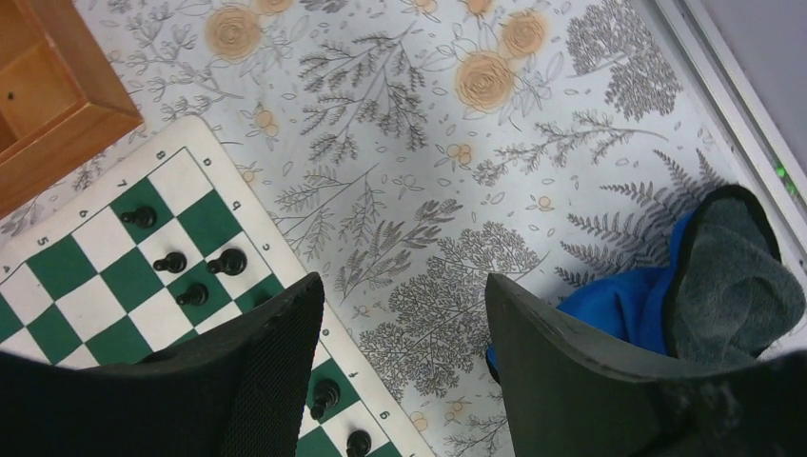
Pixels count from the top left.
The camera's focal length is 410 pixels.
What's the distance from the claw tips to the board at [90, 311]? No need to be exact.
around 285 mm
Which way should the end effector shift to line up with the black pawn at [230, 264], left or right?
left
